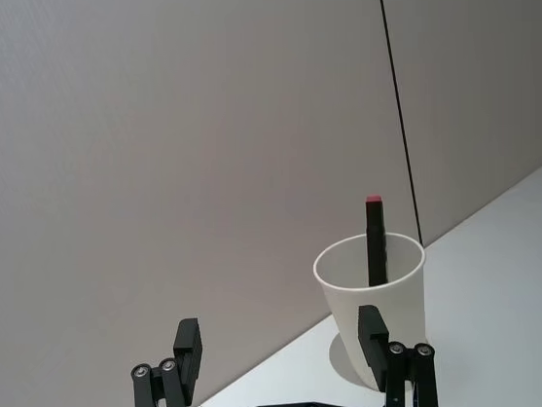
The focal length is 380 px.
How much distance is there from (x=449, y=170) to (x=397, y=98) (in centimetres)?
13.7

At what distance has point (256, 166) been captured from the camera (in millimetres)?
360

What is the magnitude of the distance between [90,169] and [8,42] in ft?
0.319

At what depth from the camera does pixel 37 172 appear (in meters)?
0.266

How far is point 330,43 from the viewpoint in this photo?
0.387 metres

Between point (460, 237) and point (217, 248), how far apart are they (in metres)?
0.340

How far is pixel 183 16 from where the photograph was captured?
0.306m

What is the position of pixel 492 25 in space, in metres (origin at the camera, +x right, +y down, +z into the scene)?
(0.300, -0.241, 0.516)

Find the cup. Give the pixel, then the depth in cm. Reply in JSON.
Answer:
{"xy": [375, 297], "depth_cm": 27.3}

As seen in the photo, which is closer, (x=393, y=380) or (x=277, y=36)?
(x=393, y=380)

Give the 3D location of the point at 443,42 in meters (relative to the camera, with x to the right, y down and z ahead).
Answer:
(0.215, -0.201, 0.475)

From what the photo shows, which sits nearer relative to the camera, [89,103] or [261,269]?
[89,103]

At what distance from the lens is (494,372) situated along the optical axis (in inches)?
12.48

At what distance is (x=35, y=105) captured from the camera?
10.23 inches

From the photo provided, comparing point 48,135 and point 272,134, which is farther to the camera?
point 272,134

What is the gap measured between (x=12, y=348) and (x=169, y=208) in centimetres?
15.1

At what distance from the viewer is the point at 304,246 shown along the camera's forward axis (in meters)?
0.403

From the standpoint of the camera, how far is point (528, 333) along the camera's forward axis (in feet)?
1.135
